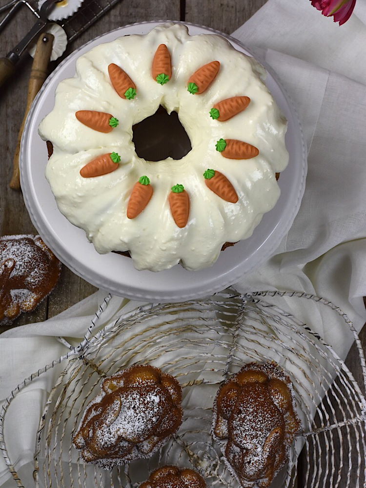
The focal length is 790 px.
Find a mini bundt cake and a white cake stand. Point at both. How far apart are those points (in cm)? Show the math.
Mini bundt cake: at (129, 417), depth ≈ 86.6 cm
White cake stand: at (123, 267), depth ≈ 86.3 cm
Offset across the image ≈ 16.4 cm
Depth offset = 86.6 − 86.3 = 0.3 cm
Distance = √(offset across the image² + depth offset²) = √(16.4² + 0.3²) = 16.4 cm
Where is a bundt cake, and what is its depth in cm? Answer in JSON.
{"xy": [167, 185], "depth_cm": 77.6}
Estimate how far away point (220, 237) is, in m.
0.79
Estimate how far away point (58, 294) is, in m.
1.00
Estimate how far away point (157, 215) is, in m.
0.77
